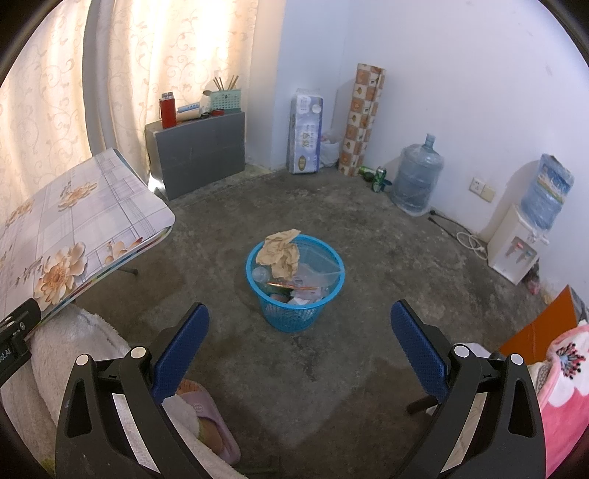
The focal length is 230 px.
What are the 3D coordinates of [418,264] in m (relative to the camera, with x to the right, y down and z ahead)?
(0.541, 0.103, 0.932)

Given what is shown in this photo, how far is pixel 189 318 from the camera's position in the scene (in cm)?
8.6

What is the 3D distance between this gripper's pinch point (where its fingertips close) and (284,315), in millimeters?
448

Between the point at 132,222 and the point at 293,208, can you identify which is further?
the point at 293,208

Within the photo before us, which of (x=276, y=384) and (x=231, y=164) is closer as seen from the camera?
(x=276, y=384)

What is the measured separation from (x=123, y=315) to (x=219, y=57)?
1.52 m

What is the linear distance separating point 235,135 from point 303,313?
3.613 ft

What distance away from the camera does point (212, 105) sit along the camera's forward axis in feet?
3.46

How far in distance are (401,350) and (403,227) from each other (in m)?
0.69

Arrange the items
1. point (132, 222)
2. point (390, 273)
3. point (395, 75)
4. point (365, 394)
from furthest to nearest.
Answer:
point (395, 75) → point (390, 273) → point (365, 394) → point (132, 222)

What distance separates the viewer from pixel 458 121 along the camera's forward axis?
0.93 meters

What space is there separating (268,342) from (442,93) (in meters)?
1.50

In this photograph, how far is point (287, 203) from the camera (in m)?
1.16

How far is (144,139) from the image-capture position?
0.98m

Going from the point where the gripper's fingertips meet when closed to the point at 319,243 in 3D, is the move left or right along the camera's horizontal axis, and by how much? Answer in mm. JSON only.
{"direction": "right", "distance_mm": 55}

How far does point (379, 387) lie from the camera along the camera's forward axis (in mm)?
541

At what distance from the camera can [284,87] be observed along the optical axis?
3.640 feet

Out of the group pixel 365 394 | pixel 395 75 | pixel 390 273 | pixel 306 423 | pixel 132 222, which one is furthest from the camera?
pixel 395 75

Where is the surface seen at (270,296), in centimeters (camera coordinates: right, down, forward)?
(-7.4, 13.8, 56.0)

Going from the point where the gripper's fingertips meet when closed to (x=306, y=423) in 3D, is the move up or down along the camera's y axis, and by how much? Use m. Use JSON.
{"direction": "down", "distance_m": 0.447}

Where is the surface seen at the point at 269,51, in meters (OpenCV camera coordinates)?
(-0.179, -1.101, 0.964)

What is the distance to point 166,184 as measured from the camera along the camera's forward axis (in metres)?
1.03

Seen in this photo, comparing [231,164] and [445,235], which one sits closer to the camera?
[445,235]

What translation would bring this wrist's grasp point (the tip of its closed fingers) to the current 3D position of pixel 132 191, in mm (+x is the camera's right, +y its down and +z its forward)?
(-301, -126, 187)

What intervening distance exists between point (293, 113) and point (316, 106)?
0.15 metres

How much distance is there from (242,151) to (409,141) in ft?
3.46

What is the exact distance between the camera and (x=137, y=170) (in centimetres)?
101.7
